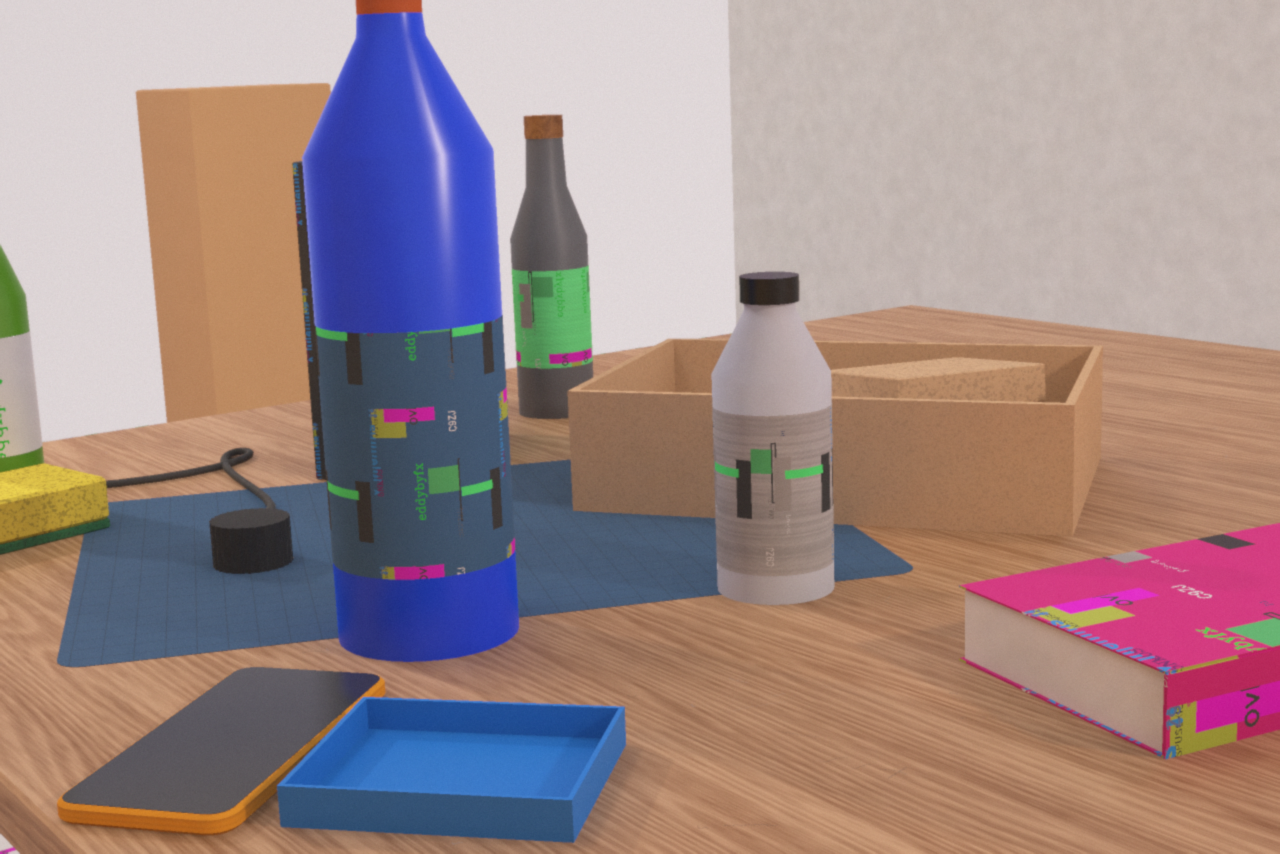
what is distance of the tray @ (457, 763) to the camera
69.1 cm

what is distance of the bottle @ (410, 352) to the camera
78.9 cm

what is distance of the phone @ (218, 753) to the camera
69.7 cm

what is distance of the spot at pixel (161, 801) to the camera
65.3 cm

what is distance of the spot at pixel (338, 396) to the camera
80.5 cm

